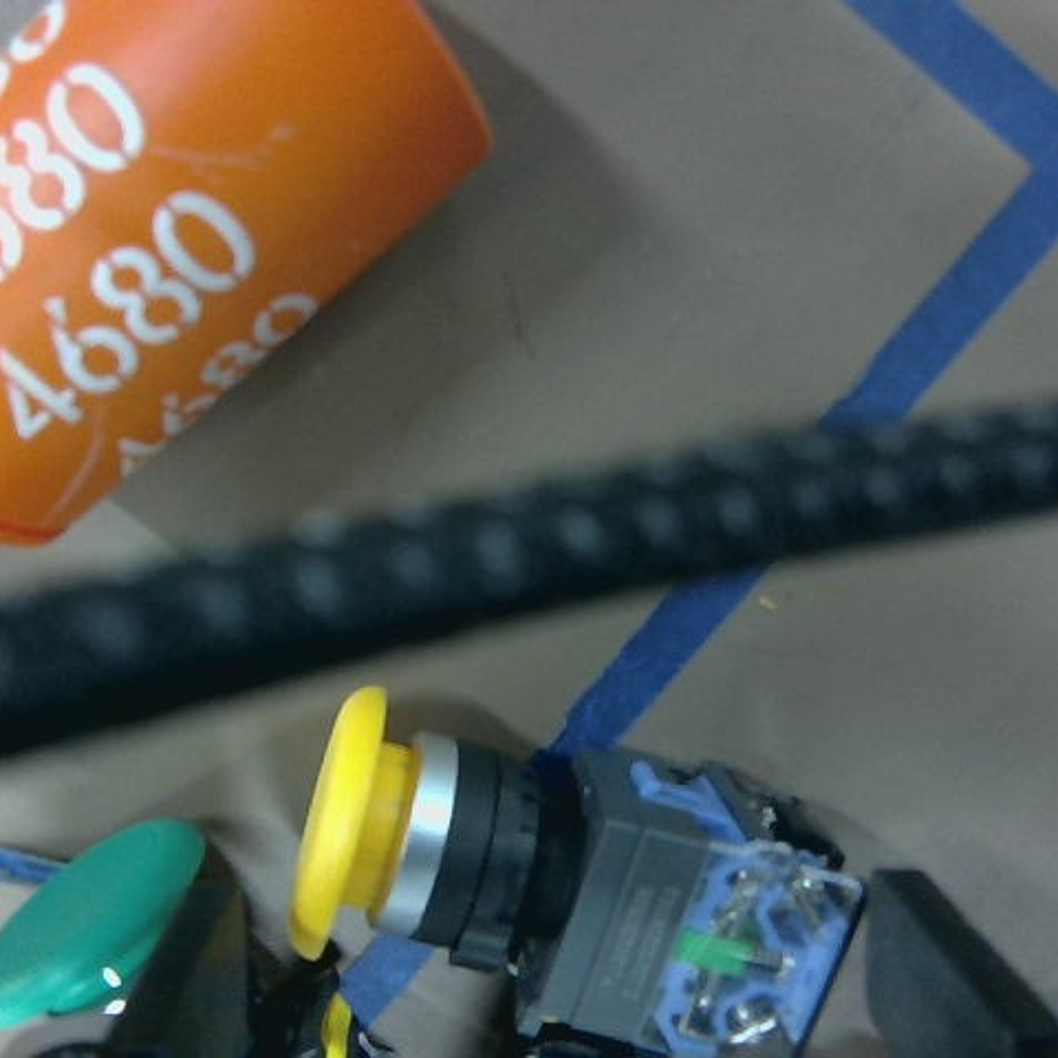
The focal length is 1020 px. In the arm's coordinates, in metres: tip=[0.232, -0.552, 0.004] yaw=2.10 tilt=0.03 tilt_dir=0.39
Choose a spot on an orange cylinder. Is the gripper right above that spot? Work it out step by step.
Orange cylinder: pixel (155, 181)
Spot straight below the gripper: (546, 899)
Offset right in the image ≈ -0.043 m
Offset up in the image ≈ 0.103 m
Image right, in the arm's axes = (cos(yaw), sin(yaw)) = (cos(2.10), sin(2.10)) = (-0.505, 0.863)
Image up, in the arm's axes = (-sin(yaw), cos(yaw)) = (-0.863, -0.505)
Move = offset right × image right + offset up × image up = -0.043 × (-0.505, 0.863) + 0.103 × (-0.863, -0.505) = (-0.067, -0.089) m
New position = tip + move = (0.232, -0.552) + (-0.067, -0.089) = (0.165, -0.641) m
Distance to move = √((-0.067)² + (-0.089)²) = 0.111 m
Lined up (within 0.02 m)? 0.111 ≥ 0.02, so no
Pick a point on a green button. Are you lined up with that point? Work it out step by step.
Green button: pixel (71, 953)
Spot straight below the gripper: (546, 899)
Offset right in the image ≈ -0.068 m
Offset up in the image ≈ 0.003 m
Image right, in the arm's axes = (cos(yaw), sin(yaw)) = (cos(2.10), sin(2.10)) = (-0.505, 0.863)
Image up, in the arm's axes = (-sin(yaw), cos(yaw)) = (-0.863, -0.505)
Move = offset right × image right + offset up × image up = -0.068 × (-0.505, 0.863) + 0.003 × (-0.863, -0.505) = (0.032, -0.060) m
New position = tip + move = (0.232, -0.552) + (0.032, -0.060) = (0.264, -0.612) m
Distance to move = √(0.032² + (-0.060)²) = 0.068 m
Lined up (within 0.02 m)? 0.068 ≥ 0.02, so no
